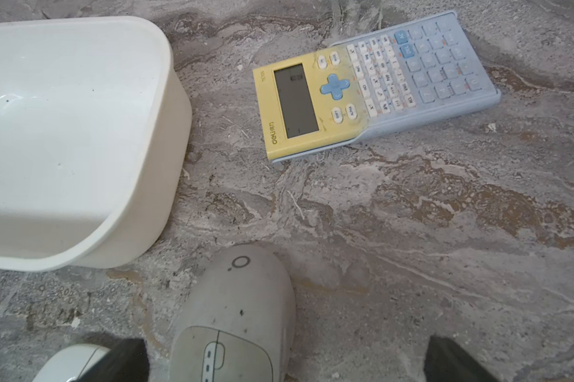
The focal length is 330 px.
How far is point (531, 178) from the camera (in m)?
0.212
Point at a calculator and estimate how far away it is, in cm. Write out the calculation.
Location: (392, 80)
Edges: (261, 116), (477, 57)
Size in pixels = √((477 − 261)² + (116 − 57)²) = 224 px
Actual size ≈ 16.2 cm
Distance from the camera = focal length × actual size / size in pixels = 330 × 16.2 / 224 = 23.9 cm
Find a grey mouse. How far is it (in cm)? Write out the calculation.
Location: (234, 328)
Edges: (172, 346), (286, 366)
Size in pixels = √((286 − 172)² + (366 − 346)²) = 116 px
Actual size ≈ 6.2 cm
Distance from the camera = focal length × actual size / size in pixels = 330 × 6.2 / 116 = 17.6 cm
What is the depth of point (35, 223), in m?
0.256
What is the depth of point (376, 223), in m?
0.217
